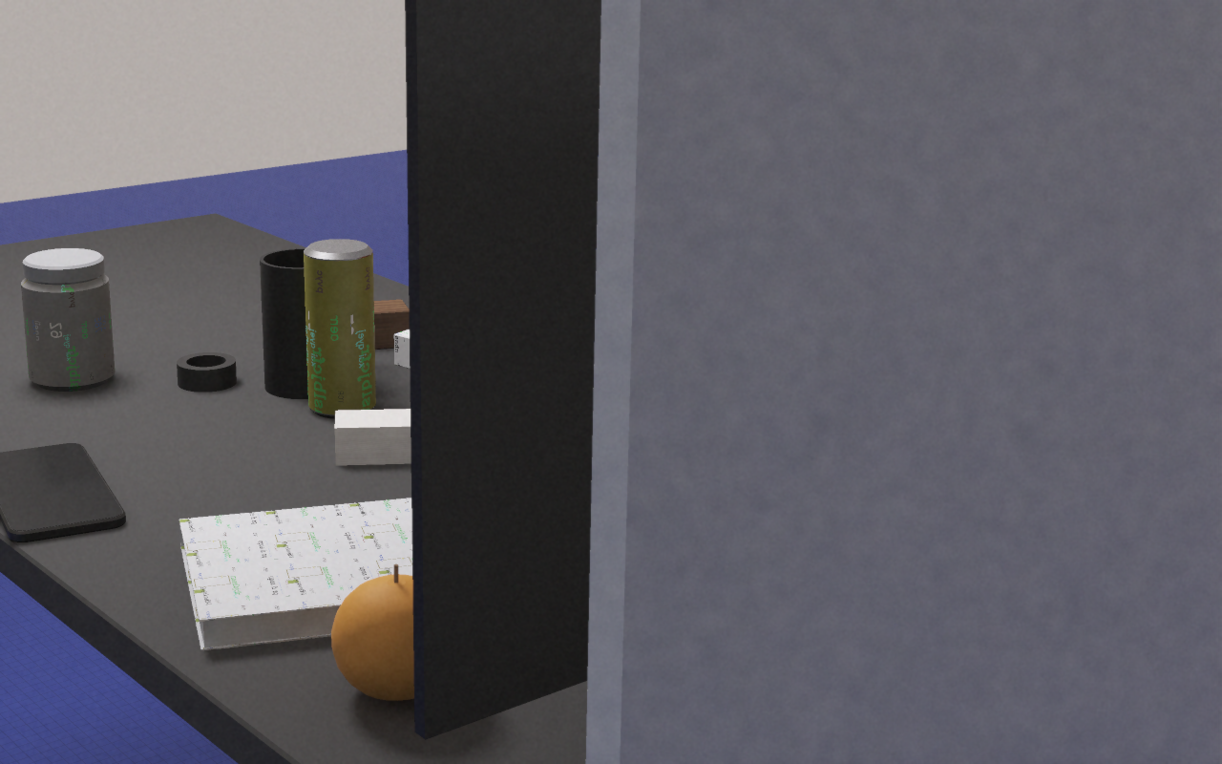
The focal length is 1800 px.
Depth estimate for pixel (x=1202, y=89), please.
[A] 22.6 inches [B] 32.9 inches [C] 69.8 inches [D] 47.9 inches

[B] 32.9 inches

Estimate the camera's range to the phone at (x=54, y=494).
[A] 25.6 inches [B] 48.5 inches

[B] 48.5 inches

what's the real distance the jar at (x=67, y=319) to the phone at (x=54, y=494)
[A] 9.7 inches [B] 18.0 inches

[A] 9.7 inches

